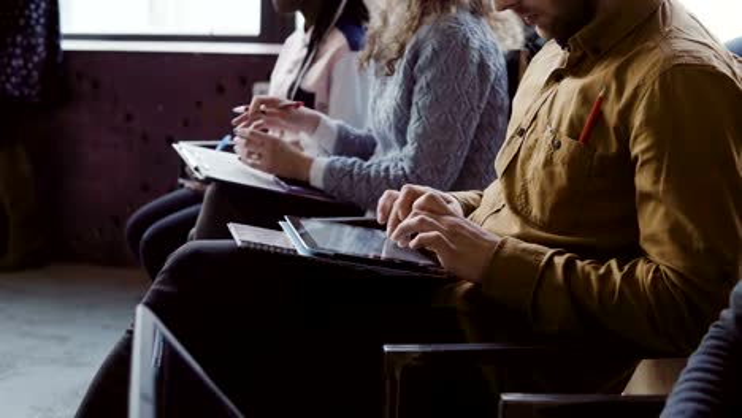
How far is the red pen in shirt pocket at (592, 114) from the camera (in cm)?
111.1
